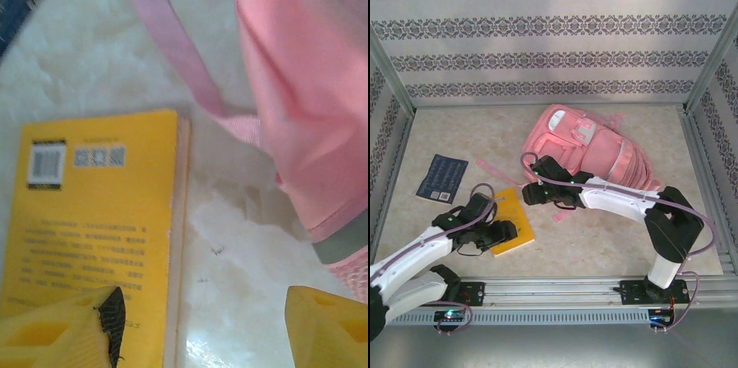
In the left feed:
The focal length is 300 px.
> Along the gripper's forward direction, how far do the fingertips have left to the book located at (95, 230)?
10.3 centimetres
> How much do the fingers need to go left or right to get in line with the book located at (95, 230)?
7.3 centimetres to the left
